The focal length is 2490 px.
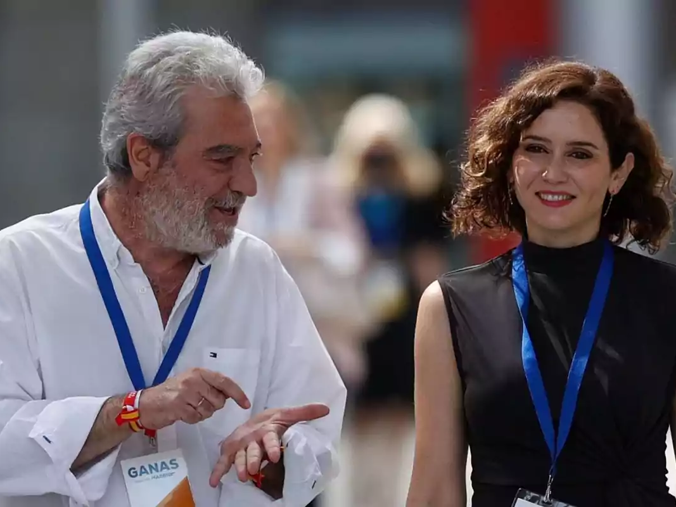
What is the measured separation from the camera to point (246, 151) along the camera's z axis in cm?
555

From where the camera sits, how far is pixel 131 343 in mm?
5408

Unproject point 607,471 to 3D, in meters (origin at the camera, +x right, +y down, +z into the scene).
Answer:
(0.57, 0.46, 5.31)

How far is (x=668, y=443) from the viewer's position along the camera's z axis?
572 centimetres

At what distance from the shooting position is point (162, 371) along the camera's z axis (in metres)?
5.42

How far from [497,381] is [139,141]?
957mm

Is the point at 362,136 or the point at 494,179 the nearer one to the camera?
the point at 494,179

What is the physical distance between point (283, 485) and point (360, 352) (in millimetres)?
4811

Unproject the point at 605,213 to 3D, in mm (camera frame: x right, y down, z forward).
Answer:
(636, -96, 5932)

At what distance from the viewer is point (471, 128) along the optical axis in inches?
249

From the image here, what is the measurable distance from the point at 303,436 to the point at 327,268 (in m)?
4.40

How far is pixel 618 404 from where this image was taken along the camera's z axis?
534cm

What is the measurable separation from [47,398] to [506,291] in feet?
3.59

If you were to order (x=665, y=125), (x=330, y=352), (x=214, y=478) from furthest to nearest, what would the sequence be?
1. (x=665, y=125)
2. (x=330, y=352)
3. (x=214, y=478)

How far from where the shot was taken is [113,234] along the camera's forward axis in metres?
5.59

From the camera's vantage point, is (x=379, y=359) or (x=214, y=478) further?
(x=379, y=359)

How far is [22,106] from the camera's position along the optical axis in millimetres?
16554

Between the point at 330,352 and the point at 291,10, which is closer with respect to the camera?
the point at 330,352

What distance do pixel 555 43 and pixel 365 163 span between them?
151 inches

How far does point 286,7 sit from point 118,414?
1110 cm

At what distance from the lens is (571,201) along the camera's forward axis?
5561 millimetres

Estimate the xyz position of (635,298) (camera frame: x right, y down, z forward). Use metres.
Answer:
(0.67, 0.10, 5.58)

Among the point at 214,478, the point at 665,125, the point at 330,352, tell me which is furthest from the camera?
the point at 665,125
